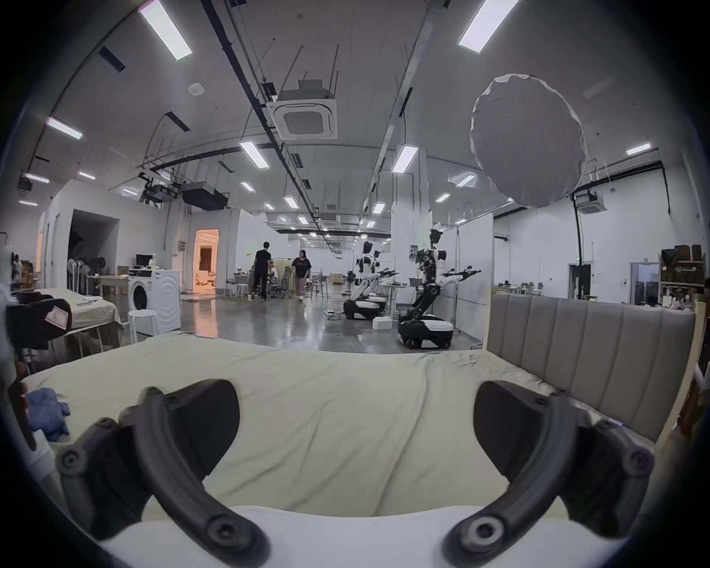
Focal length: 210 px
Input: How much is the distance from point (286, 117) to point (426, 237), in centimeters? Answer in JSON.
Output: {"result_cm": 331.0}
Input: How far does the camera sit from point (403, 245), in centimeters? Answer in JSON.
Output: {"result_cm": 628.6}
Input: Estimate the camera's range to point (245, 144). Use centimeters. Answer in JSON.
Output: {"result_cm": 325.2}
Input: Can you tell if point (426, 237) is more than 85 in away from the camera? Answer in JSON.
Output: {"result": true}
